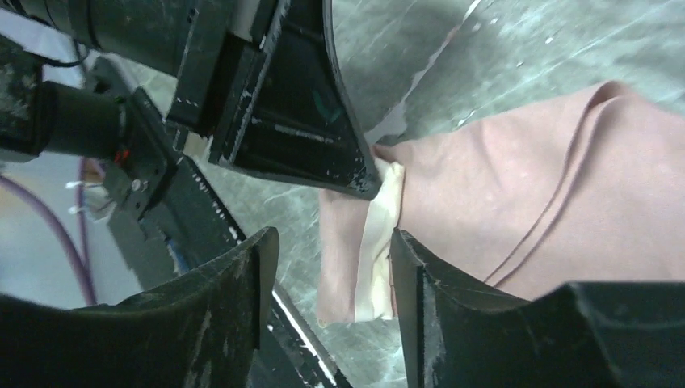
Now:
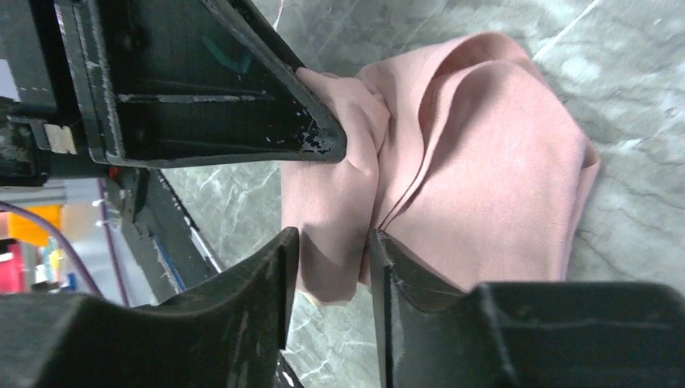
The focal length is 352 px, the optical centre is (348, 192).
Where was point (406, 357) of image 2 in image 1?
on the gripper
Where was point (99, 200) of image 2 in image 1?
[77, 181]
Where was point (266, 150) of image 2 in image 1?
moved
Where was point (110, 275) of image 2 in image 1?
[70, 272]
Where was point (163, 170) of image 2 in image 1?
[204, 169]
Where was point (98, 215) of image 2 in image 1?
[70, 199]
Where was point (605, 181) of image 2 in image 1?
out of view
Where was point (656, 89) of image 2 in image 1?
out of view
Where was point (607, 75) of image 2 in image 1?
out of view
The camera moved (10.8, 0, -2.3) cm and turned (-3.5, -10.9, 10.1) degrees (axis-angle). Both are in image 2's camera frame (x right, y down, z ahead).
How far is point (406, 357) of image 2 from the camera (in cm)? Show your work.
In image 1: it moves with the camera, so can't triangulate
Estimated depth ≈ 6.5 cm
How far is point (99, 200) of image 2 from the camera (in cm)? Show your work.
In image 1: (77, 181)
Lens distortion: small
Corrected for the turn = (77, 181) rotated by (3.5, 10.9, -10.1) degrees = (171, 199)
Disparity in x = 171 - 99 = 72 px
Pixels from centre = 171 - 348 = -177 px
Depth = (focal length · move right - pixels from centre · move ahead) / disparity = (352 · 10.8 - (-177) · (-2.3)) / 72 = (3801.6 - 407.1) / 72 = 3394.5 / 72 = 47.1 cm
